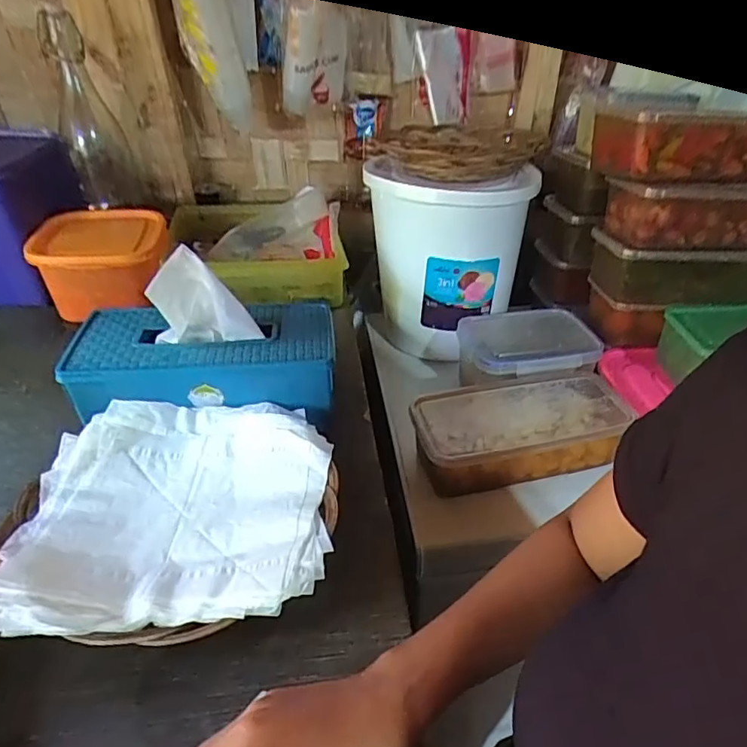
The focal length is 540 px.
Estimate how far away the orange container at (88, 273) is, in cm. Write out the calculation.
Endpoints: (23, 250), (169, 250)
True size ≈ 18.8 cm
Apparent size = 169 - 23 = 146 px
Distance = focal length × true size / apparent size = 540 × 18.8 / 146 = 69.5 cm
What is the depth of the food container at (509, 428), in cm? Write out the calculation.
Endpoints: (418, 453), (632, 411)
True size ≈ 26.5 cm
Apparent size = √((632 - 418)² + (453 - 411)²) = 218 px
Distance = focal length × true size / apparent size = 540 × 26.5 / 218 = 65.6 cm
